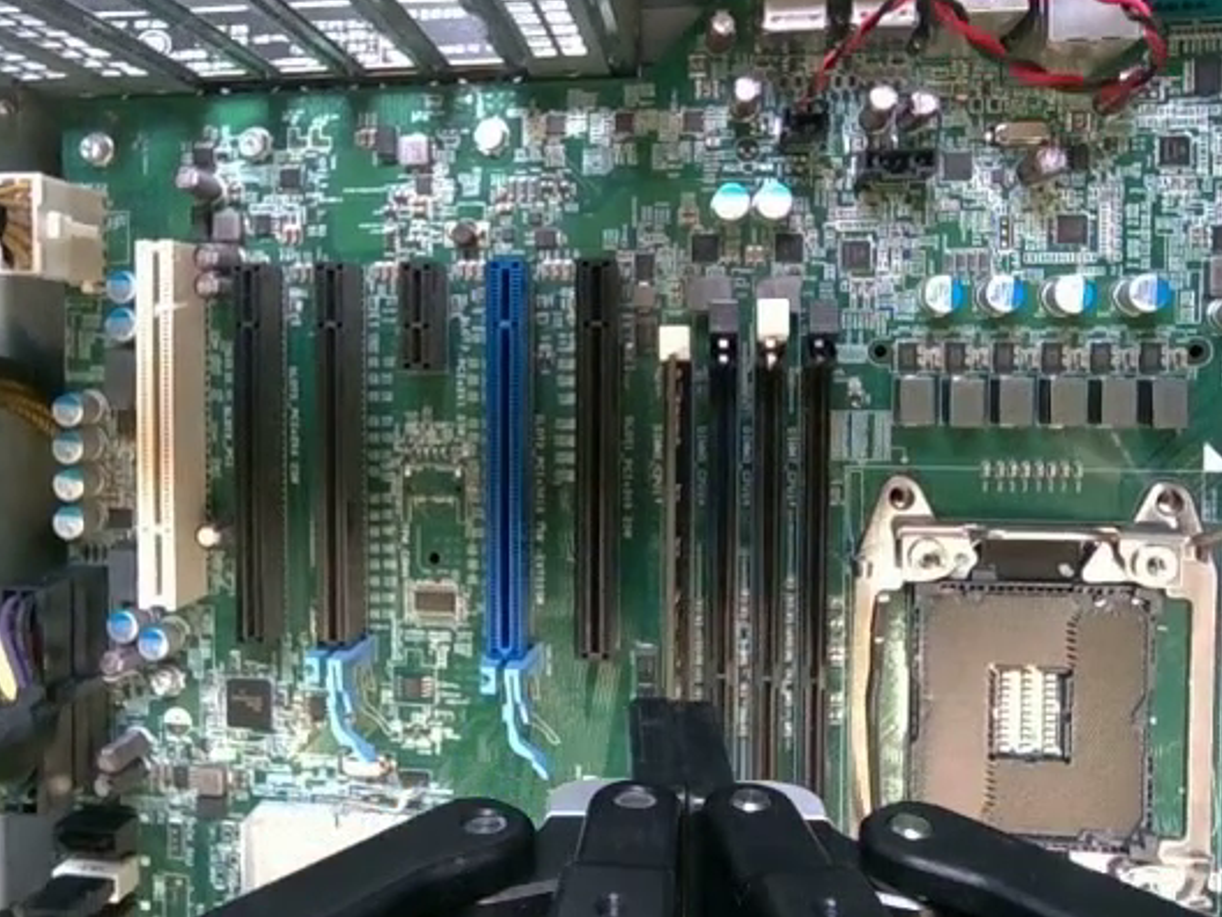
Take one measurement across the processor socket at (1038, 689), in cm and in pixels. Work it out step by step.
True span ≈ 7.8 cm
Edges: (847, 684), (1215, 695)
Span in the image = √((1215 - 847)² + (695 - 684)²) = 368 px
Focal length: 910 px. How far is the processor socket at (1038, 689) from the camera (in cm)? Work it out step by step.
Depth = focal length × true span / span in the image = 910 × 7.8 / 368 = 19.3 cm
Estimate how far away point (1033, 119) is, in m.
0.198
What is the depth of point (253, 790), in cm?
22.4
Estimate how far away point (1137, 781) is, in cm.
19.7
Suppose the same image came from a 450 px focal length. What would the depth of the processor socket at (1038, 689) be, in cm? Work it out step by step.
Depth = focal length × true span / span in the image = 450 × 7.8 / 368 = 9.5 cm
